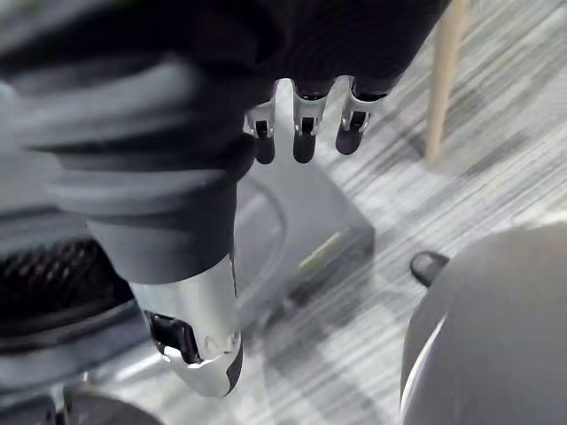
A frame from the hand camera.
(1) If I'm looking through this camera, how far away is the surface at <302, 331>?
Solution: 60.0 cm
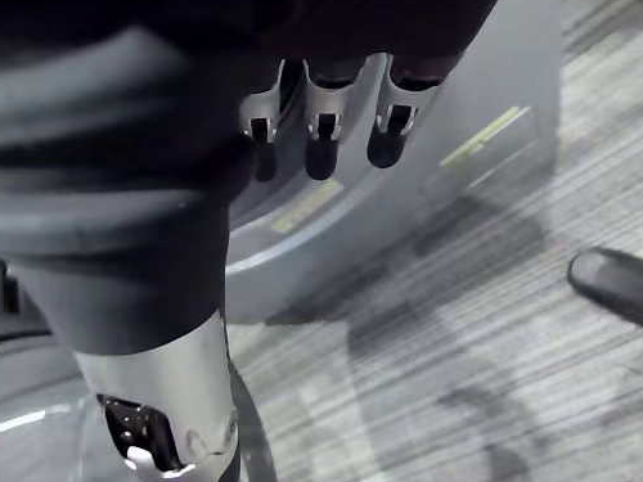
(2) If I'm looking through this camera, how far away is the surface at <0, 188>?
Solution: 5.0 cm
